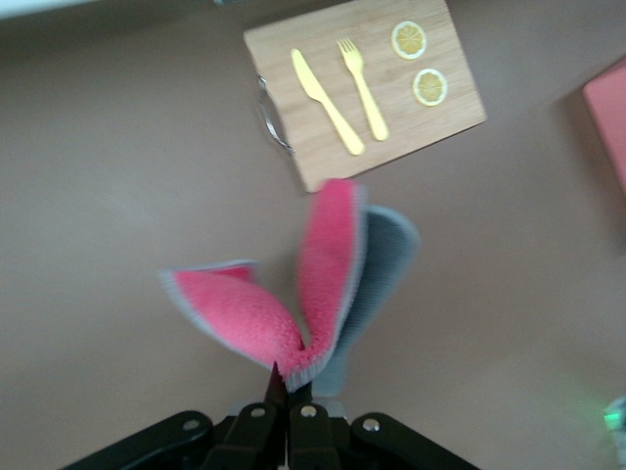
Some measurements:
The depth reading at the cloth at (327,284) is 17.7 cm.
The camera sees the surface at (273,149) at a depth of 54.8 cm.
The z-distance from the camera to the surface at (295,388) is 13.6 cm.
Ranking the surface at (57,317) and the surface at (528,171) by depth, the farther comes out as the surface at (528,171).
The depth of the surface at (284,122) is 54.1 cm.
